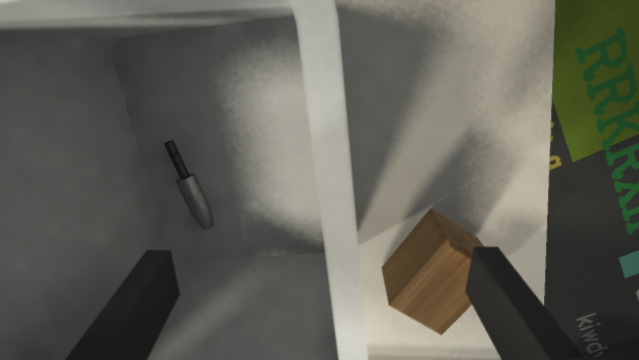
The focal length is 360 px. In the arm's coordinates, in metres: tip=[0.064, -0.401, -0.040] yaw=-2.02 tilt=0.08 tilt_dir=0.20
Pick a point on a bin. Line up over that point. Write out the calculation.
Bin: at (123, 175)
Going straight down, the gripper lands at: (325, 216)
Error right in the image ≈ -0.068 m
Error up in the image ≈ 0.021 m
Image right, in the arm's axes = (cos(yaw), sin(yaw)) = (cos(-2.02), sin(-2.02)) = (-0.434, -0.901)
Image up, in the arm's axes = (-sin(yaw), cos(yaw)) = (0.901, -0.434)
Move = error right · image right + error up · image up = -0.068 · (-0.434, -0.901) + 0.021 · (0.901, -0.434) = (0.048, 0.052) m
New position = tip + move = (0.064, -0.401) + (0.048, 0.052) = (0.112, -0.349) m
Length of the move = √(0.048² + 0.052²) = 0.071 m
Lined up before moving (within 0.02 m)? 0.071 ≥ 0.02, so no
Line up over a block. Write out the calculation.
Block: at (431, 272)
Going straight down, the gripper lands at: (325, 216)
Error right in the image ≈ 0.035 m
Error up in the image ≈ -0.009 m
Image right, in the arm's axes = (cos(yaw), sin(yaw)) = (cos(-2.02), sin(-2.02)) = (-0.434, -0.901)
Image up, in the arm's axes = (-sin(yaw), cos(yaw)) = (0.901, -0.434)
Move = error right · image right + error up · image up = 0.035 · (-0.434, -0.901) + (-0.009) · (0.901, -0.434) = (-0.023, -0.028) m
New position = tip + move = (0.064, -0.401) + (-0.023, -0.028) = (0.041, -0.429) m
Length of the move = √((-0.023)² + (-0.028)²) = 0.036 m
Lined up before moving (within 0.02 m)? 0.036 ≥ 0.02, so no
